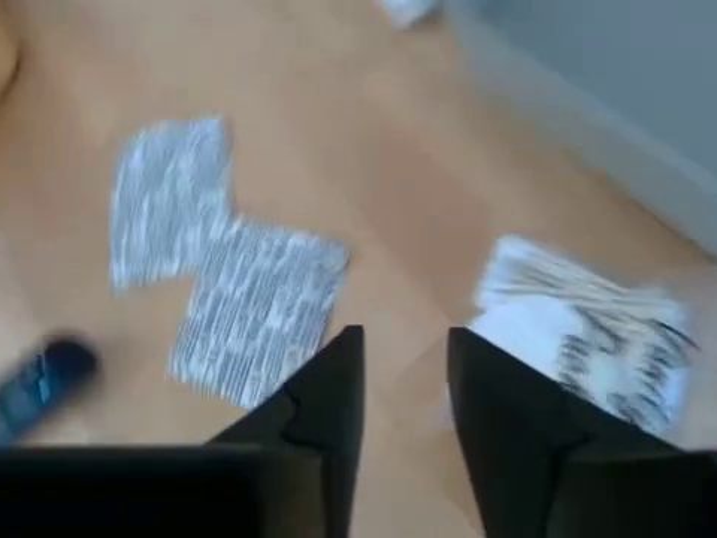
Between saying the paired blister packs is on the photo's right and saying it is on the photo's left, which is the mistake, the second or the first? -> the first
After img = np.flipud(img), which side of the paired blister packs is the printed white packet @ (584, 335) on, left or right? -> right
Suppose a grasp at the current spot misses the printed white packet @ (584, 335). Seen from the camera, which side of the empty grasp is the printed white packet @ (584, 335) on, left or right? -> right
